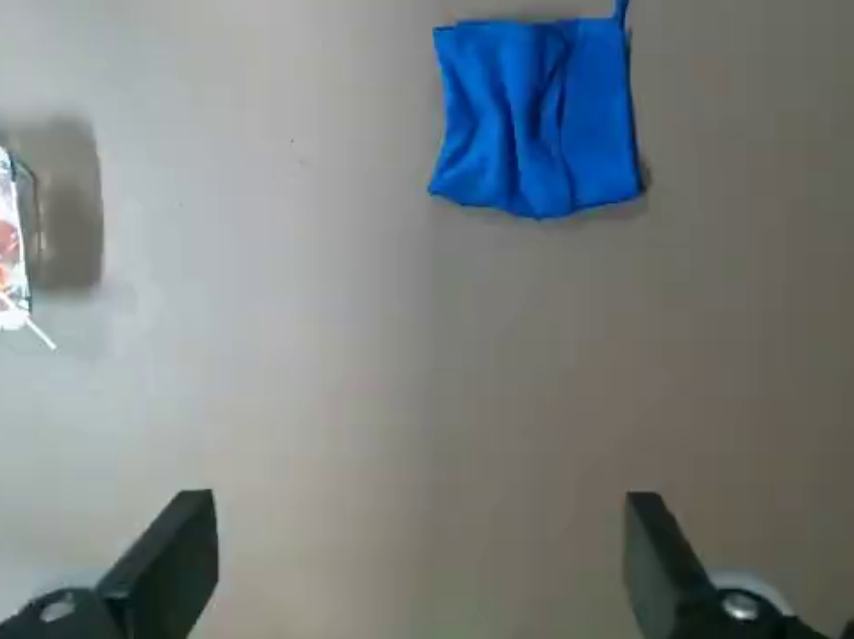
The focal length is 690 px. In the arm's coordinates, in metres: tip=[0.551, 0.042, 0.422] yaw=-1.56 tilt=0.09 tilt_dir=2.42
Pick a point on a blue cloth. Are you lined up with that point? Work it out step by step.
Blue cloth: at (538, 145)
Spot straight below the gripper: (484, 231)
Offset right in the picture ≈ 0.043 m
Offset up in the picture ≈ 0.070 m
Picture right, in the arm's axes = (cos(yaw), sin(yaw)) = (cos(-1.56), sin(-1.56)) = (0.011, -1.000)
Picture up, in the arm's axes = (-sin(yaw), cos(yaw)) = (1.000, 0.011)
Move = offset right · picture right + offset up · picture up = 0.043 · (0.011, -1.000) + 0.070 · (1.000, 0.011) = (0.070, -0.042) m
New position = tip + move = (0.551, 0.042) + (0.070, -0.042) = (0.621, 0.000) m
Distance to move = √(0.070² + (-0.042)²) = 0.082 m
Lined up (within 0.02 m)? 0.082 ≥ 0.02, so no
